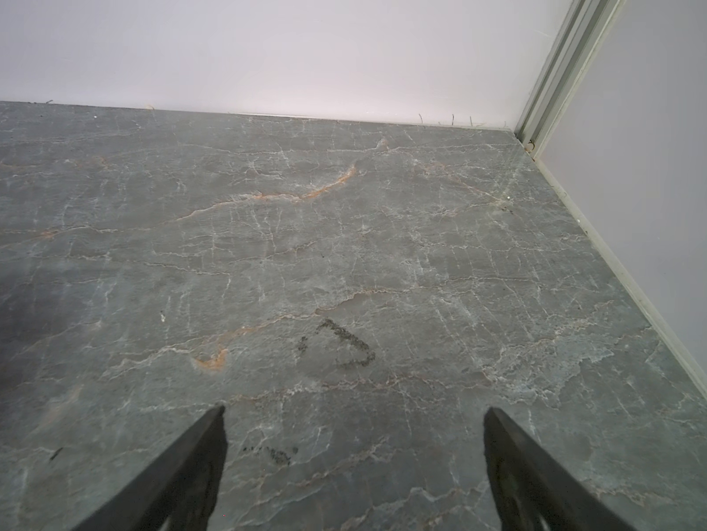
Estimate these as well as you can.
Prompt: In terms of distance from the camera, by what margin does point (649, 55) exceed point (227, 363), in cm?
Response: 8.2 centimetres

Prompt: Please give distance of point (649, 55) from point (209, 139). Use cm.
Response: 43.8 centimetres

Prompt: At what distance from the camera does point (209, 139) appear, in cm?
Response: 33.4 centimetres

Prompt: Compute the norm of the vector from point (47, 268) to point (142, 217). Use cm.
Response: 6.8 centimetres

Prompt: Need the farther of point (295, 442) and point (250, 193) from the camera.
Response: Point (250, 193)

